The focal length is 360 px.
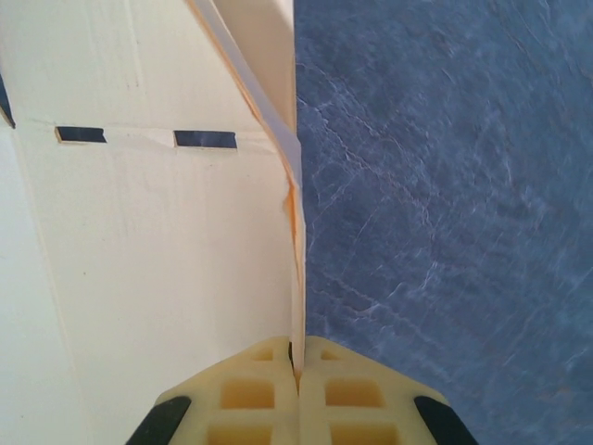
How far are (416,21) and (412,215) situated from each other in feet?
0.351

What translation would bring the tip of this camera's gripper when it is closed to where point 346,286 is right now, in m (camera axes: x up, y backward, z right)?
(-0.003, -0.110, 0.026)

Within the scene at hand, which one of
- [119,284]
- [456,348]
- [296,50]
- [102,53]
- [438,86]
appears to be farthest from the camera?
[456,348]

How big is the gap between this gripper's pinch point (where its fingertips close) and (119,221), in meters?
0.077

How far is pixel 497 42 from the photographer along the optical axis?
0.213m

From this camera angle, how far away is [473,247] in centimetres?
22.5

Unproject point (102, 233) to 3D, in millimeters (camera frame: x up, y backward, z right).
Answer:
(-5, -126, -69)

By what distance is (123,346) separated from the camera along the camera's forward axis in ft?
0.460

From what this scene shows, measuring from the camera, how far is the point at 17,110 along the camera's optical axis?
0.117 metres

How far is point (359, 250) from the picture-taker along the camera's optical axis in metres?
0.203

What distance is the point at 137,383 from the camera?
14.5 centimetres

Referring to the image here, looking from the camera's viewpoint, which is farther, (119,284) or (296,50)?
(296,50)

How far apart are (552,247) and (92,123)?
0.275 meters

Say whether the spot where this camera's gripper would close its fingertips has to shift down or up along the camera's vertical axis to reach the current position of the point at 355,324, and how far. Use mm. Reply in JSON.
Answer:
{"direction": "down", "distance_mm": 25}

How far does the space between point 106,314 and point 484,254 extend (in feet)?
0.693

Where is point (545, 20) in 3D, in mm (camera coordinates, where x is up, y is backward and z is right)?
(122, -221, 151)

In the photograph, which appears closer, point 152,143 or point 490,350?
point 152,143

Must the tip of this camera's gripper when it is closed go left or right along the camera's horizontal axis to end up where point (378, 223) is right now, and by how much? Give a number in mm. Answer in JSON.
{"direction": "right", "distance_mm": 44}

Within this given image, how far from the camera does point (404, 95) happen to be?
0.656 ft

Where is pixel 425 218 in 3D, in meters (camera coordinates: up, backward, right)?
(0.001, -0.213, 0.074)

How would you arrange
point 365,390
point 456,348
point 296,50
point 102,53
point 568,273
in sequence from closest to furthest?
point 365,390
point 102,53
point 296,50
point 456,348
point 568,273

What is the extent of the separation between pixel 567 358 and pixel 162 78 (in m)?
0.314

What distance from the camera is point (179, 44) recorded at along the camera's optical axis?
103 mm

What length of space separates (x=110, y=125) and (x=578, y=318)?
0.314 m

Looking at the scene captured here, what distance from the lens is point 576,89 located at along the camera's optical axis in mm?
234

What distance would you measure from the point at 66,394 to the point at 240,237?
0.359ft

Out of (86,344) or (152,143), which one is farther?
(86,344)
